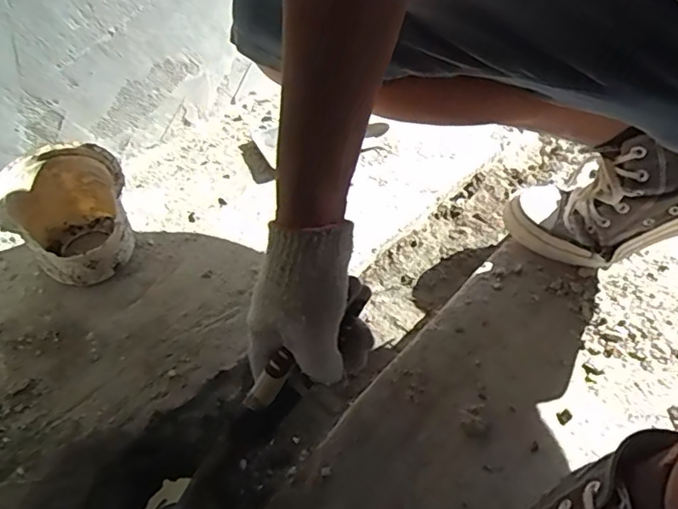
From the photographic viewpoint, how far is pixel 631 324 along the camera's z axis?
55.0 cm

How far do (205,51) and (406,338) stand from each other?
0.395 m

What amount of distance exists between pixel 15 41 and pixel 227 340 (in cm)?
31.5

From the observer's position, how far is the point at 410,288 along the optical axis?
608 millimetres

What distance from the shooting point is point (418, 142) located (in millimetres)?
699

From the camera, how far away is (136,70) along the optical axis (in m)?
0.556

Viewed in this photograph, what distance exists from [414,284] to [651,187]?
242 millimetres

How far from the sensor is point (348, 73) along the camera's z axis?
0.339m

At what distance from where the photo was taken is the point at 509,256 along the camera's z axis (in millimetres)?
589

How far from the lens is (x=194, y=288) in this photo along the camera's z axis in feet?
1.744

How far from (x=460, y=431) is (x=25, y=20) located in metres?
0.503

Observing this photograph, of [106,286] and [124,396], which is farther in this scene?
[106,286]

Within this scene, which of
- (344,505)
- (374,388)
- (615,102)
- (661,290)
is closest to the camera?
(615,102)

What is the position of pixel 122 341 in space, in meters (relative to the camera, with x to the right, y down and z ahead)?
(-0.202, 0.081, 0.491)

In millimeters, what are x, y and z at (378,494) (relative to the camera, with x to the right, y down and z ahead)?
(30, 188, 426)

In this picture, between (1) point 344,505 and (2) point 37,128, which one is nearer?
(1) point 344,505

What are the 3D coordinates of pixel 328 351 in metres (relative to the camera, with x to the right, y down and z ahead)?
(-0.007, 0.064, 0.355)

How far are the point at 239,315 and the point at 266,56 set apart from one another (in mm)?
240

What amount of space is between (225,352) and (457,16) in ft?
1.108

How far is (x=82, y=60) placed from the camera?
1.645 feet

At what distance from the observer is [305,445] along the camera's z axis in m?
0.487

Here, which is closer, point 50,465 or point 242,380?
point 50,465

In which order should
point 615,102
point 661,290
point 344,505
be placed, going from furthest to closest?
point 661,290 > point 344,505 > point 615,102
